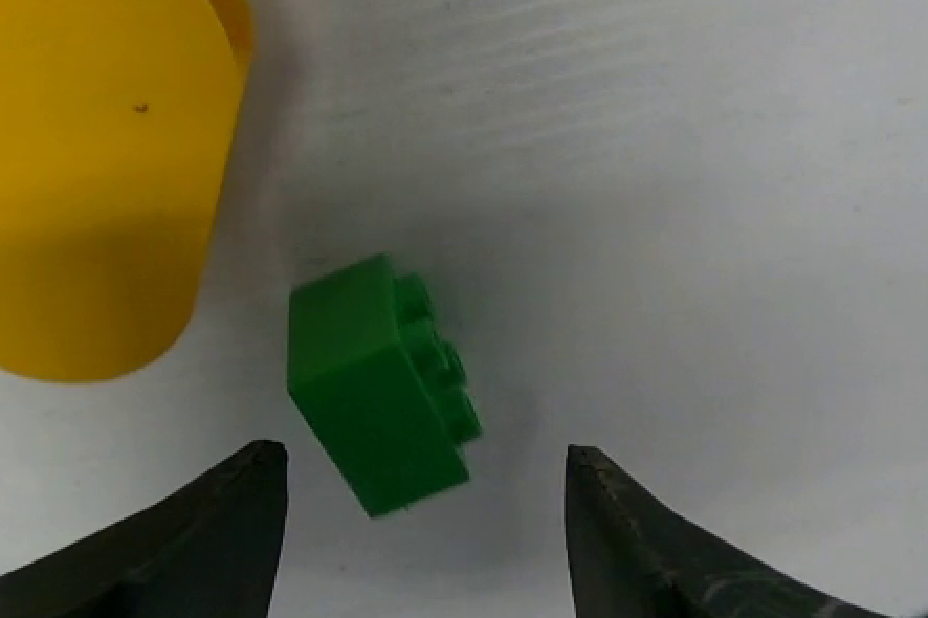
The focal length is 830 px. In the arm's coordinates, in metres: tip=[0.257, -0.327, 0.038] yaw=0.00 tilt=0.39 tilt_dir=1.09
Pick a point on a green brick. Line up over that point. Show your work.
Green brick: at (376, 382)
Spot straight below the gripper: (421, 462)
Gap right in the image ≈ -0.008 m
Gap up in the image ≈ 0.025 m
Image right, in the arm's axes = (cos(yaw), sin(yaw)) = (cos(0.00), sin(0.00)) = (1.000, 0.000)
Image up, in the arm's axes = (-sin(yaw), cos(yaw)) = (0.000, 1.000)
Move = gap right · image right + gap up · image up = -0.008 · (1.000, 0.000) + 0.025 · (0.000, 1.000) = (-0.008, 0.025) m
Goal = tip + move = (0.257, -0.327) + (-0.008, 0.025) = (0.249, -0.302) m
Distance to move = √((-0.008)² + 0.025²) = 0.026 m
Lined up already (within 0.02 m)? 0.026 ≥ 0.02, so no
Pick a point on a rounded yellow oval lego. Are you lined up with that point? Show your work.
Rounded yellow oval lego: at (63, 49)
Spot straight below the gripper: (421, 462)
Gap right in the image ≈ -0.042 m
Gap up in the image ≈ 0.075 m
Image right, in the arm's axes = (cos(yaw), sin(yaw)) = (cos(0.00), sin(0.00)) = (1.000, 0.000)
Image up, in the arm's axes = (-sin(yaw), cos(yaw)) = (0.000, 1.000)
Move = gap right · image right + gap up · image up = -0.042 · (1.000, 0.000) + 0.075 · (0.000, 1.000) = (-0.042, 0.075) m
Goal = tip + move = (0.257, -0.327) + (-0.042, 0.075) = (0.215, -0.252) m
Distance to move = √((-0.042)² + 0.075²) = 0.086 m
Lined up (within 0.02 m)? 0.086 ≥ 0.02, so no
